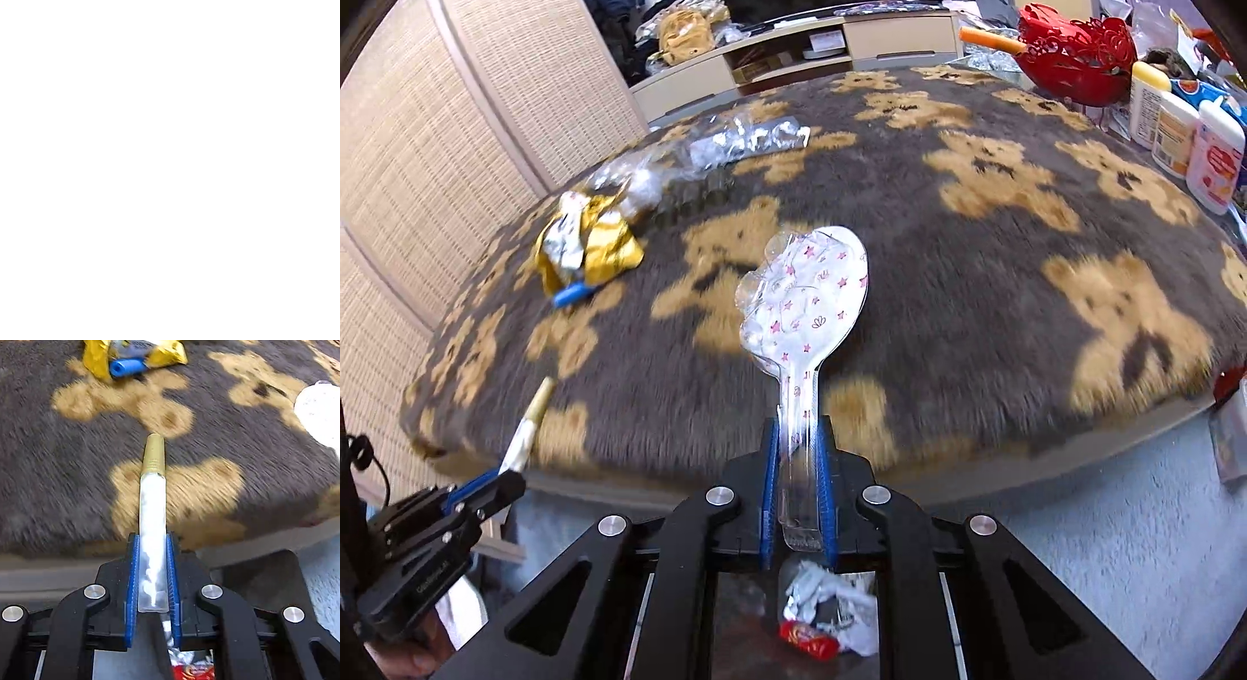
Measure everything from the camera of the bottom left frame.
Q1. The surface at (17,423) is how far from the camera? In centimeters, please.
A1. It's roughly 14.8 cm from the lens.

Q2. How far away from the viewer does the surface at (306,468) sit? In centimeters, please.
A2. Looks like 17.9 cm.

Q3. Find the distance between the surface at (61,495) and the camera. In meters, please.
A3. Around 0.133 m.

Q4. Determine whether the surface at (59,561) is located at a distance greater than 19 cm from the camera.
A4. no

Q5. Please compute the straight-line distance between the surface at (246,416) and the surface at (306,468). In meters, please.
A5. Just about 0.061 m.

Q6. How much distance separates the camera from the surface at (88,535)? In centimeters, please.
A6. 13.7 cm, roughly.

